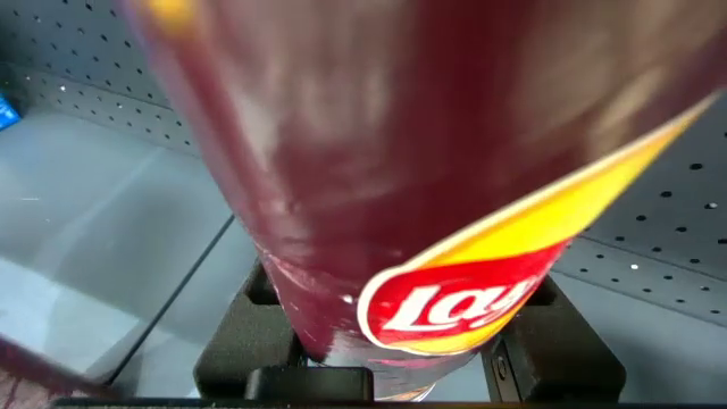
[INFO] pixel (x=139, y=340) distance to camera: 0.29 m
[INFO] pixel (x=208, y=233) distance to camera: 0.36 m
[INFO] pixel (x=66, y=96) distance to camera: 0.42 m
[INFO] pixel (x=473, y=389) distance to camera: 0.28 m
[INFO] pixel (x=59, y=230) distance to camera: 0.36 m
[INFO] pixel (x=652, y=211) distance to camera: 0.23 m
